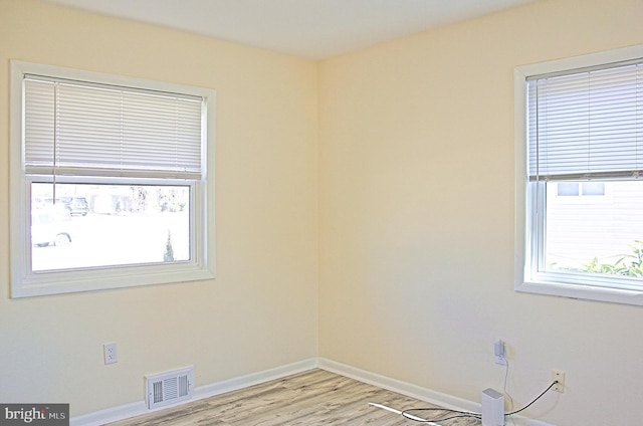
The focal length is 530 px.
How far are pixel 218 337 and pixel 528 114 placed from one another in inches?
99.5

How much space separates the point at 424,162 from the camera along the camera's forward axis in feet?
11.9

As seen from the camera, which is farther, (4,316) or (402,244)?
(402,244)

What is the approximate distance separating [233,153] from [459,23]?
1770mm

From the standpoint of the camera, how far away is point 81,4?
10.0 feet

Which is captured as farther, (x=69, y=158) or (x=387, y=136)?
(x=387, y=136)

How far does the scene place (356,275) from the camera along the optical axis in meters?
4.11

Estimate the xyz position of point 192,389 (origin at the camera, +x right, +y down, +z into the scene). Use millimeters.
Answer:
(-878, 1200, 3619)

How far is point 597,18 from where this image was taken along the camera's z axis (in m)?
2.80

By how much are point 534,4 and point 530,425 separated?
2408 mm

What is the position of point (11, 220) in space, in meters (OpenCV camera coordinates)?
(-1.72, 0.04, 2.95)

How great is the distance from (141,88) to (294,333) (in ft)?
7.12

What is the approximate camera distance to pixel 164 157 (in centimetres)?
355

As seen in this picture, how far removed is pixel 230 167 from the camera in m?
3.85

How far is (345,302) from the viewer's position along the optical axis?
13.8 feet

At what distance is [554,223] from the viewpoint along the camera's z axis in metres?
3.07

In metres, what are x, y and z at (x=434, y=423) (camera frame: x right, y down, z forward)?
(0.68, 1.27, 3.20)

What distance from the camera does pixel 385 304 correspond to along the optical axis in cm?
390

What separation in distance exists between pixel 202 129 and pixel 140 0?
0.96m

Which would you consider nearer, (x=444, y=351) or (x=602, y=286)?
(x=602, y=286)

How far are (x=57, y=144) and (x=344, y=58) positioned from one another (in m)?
2.16
